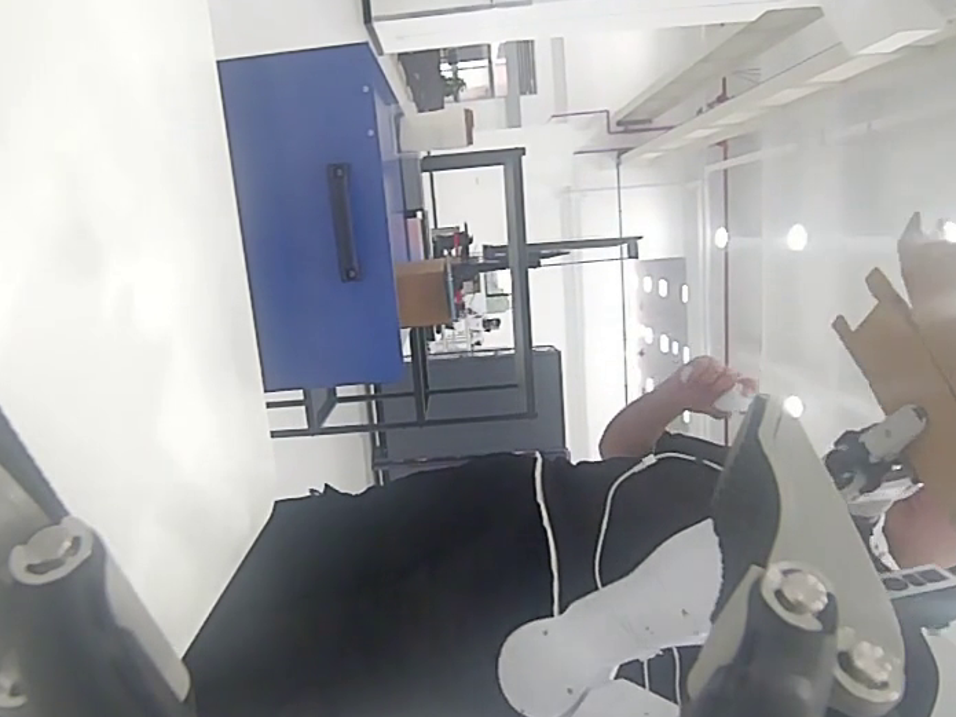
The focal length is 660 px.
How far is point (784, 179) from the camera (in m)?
6.27
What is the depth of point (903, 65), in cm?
516.1
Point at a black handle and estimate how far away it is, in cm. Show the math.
Position in the image: (337, 172)
Opposite edges: (338, 163), (349, 281)
Size in pixels = √((349 − 338)² + (281 − 163)²) = 119 px
Physical size ≈ 13.7 cm
Distance from the camera = focal length × physical size ÷ size in pixels = 660 × 13.7 ÷ 119 = 76.0 cm
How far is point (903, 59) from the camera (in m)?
5.17
